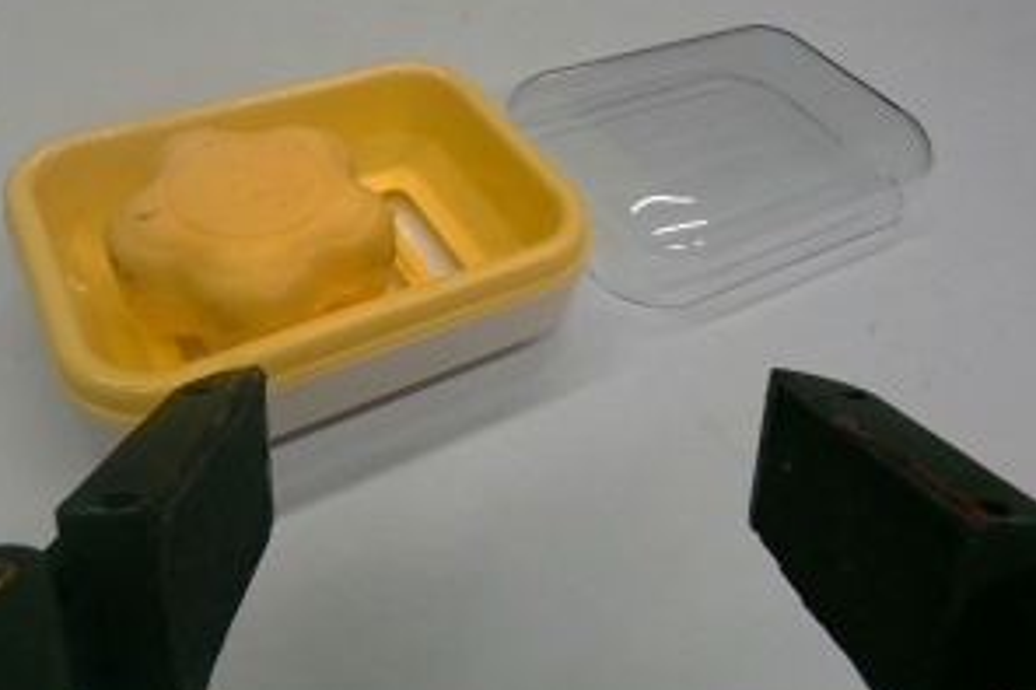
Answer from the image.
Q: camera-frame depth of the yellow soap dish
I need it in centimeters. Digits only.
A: 21.5
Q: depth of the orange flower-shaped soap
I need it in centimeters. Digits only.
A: 16.3
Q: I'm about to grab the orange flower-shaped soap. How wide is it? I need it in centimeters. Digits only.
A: 5.7
